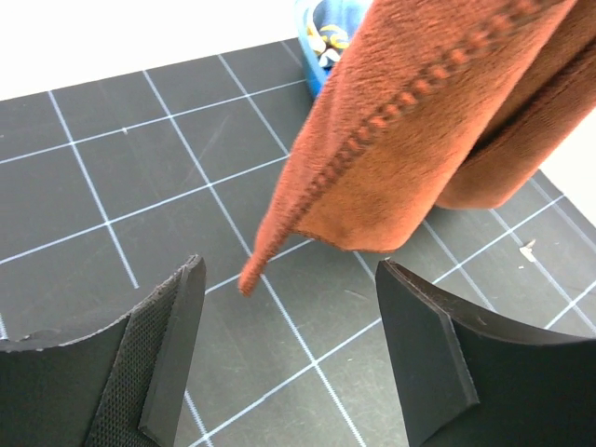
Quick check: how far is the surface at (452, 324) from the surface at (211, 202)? Roughly 339mm.
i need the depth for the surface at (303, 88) Roughly 508mm.
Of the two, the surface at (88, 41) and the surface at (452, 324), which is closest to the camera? The surface at (452, 324).
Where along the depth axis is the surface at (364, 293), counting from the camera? Roughly 380mm.
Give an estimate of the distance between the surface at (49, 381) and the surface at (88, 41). Roughly 482mm.
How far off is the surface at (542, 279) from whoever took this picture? Roughly 441mm.
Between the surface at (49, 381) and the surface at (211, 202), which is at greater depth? The surface at (211, 202).
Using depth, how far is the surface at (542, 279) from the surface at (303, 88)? Roughly 394mm.
